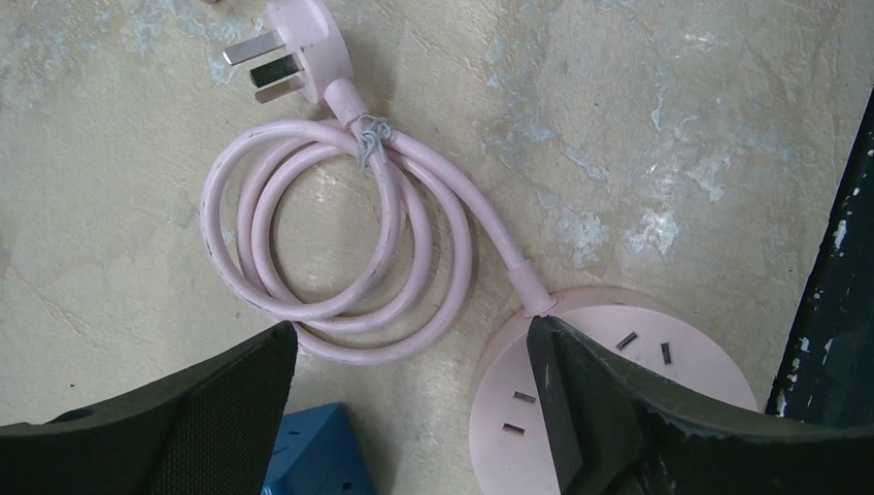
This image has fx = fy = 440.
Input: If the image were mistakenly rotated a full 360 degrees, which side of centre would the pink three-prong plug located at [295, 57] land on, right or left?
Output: left
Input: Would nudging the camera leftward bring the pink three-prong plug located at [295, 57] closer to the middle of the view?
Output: yes
